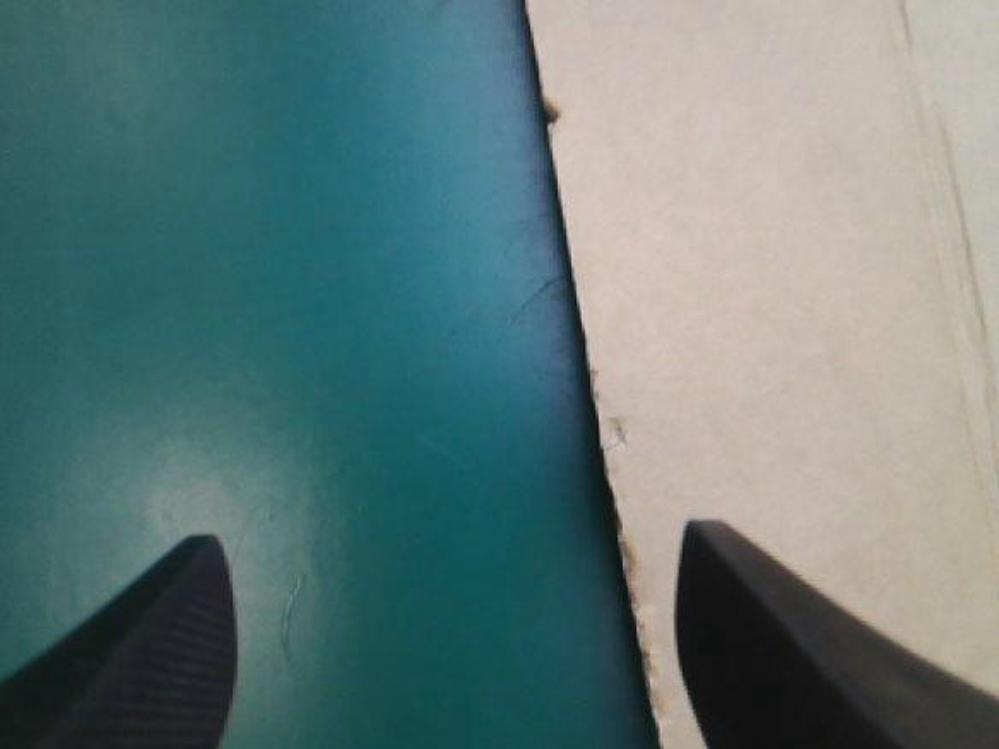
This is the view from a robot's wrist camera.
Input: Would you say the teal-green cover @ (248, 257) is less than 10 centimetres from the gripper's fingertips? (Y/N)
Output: N
